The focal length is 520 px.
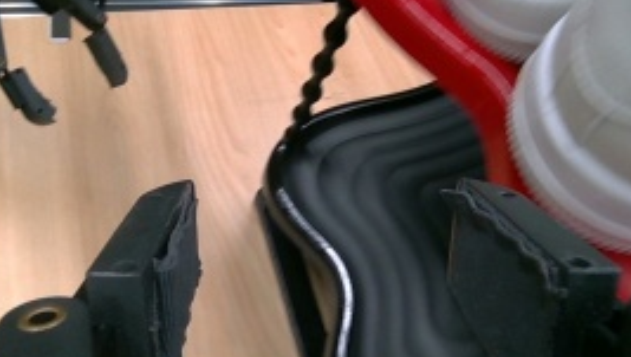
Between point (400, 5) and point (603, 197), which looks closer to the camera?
point (603, 197)

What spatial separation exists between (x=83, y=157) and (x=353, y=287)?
0.976ft

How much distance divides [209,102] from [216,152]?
66 mm

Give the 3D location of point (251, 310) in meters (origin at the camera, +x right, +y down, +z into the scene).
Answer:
(-0.059, 0.120, 0.463)

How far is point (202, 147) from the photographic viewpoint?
536 mm

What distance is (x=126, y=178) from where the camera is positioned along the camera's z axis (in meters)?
0.495

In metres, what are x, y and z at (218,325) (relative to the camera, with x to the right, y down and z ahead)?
(-0.086, 0.129, 0.448)

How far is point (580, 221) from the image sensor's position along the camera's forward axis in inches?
6.79

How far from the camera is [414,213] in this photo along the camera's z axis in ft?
1.352

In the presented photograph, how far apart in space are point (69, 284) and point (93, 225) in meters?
0.058

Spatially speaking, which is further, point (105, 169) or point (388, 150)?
point (105, 169)

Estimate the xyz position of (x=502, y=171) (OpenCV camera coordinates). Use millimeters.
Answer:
(74, -3, 210)

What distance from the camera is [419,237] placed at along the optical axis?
40.4 centimetres

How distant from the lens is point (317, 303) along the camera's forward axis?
47.4cm

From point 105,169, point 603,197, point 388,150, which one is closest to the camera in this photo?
point 603,197

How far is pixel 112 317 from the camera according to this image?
2.66 inches

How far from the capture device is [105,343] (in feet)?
0.222

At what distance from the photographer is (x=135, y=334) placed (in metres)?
0.068

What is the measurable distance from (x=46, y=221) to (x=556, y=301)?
0.472 metres

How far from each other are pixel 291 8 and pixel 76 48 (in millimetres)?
275

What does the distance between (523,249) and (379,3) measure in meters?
0.176

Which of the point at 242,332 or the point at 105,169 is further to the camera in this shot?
the point at 105,169

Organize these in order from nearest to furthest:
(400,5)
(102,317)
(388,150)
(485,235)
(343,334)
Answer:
(102,317) < (485,235) < (400,5) < (343,334) < (388,150)
